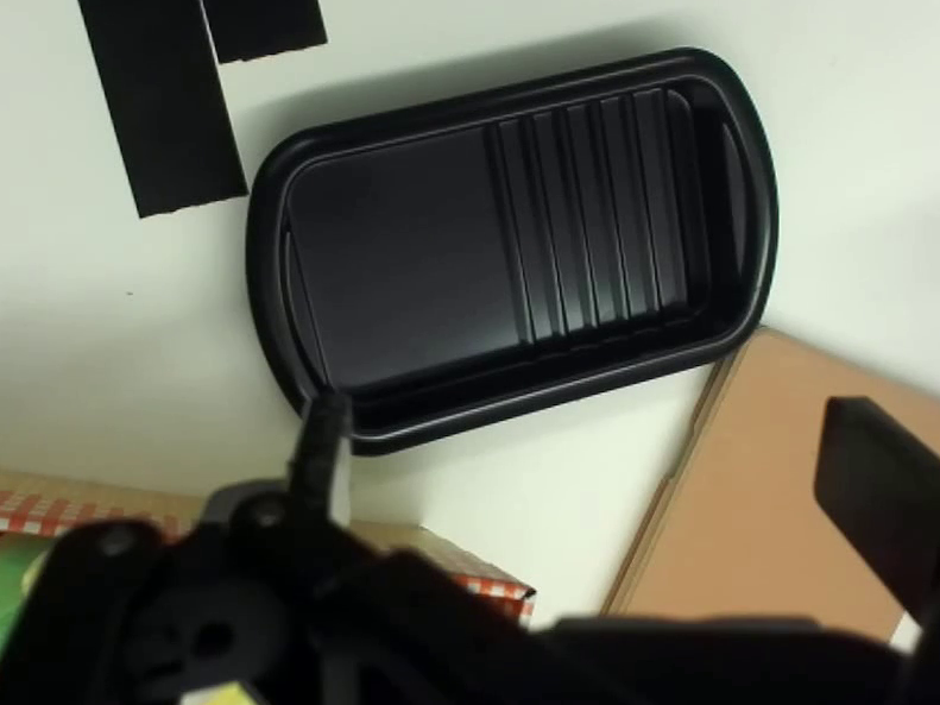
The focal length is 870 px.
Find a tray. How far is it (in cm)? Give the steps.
Position in the image: (511, 237)
Opposite edges: (252, 312), (775, 195)
Span in pixels = √((775 − 252)² + (312 − 195)²) = 536 px
Actual span ≈ 25.4 cm
Depth = focal length × actual span ÷ span in pixels = 870 × 25.4 ÷ 536 = 41.2 cm
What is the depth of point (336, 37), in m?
0.396
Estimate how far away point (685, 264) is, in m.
0.449
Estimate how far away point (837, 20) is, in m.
0.443
